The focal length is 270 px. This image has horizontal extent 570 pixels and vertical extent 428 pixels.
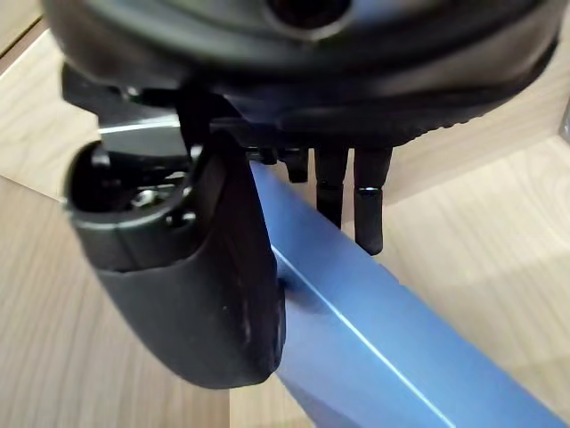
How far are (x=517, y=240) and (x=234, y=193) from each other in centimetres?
34.9

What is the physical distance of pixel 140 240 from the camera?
0.042m

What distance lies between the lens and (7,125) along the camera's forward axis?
0.208m

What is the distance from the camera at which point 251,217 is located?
0.063 m

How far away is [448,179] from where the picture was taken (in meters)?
0.342

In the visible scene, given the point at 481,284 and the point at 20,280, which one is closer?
the point at 20,280

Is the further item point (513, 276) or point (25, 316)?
point (513, 276)

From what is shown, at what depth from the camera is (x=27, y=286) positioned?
21.1 cm

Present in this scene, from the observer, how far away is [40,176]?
0.242m

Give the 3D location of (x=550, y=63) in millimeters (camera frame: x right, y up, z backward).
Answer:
(221, 133, -217)

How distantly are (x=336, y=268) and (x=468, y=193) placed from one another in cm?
31.0

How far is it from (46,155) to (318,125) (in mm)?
284

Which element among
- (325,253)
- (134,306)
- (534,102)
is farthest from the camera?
(534,102)

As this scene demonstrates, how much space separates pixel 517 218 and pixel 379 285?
0.967 ft

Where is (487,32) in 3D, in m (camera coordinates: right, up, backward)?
(0.031, 0.029, -0.041)

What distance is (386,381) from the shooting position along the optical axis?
0.291 feet

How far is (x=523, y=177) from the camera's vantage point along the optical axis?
0.303m

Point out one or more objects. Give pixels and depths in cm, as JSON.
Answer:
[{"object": "blue folder", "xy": [383, 349], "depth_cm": 8.6}]
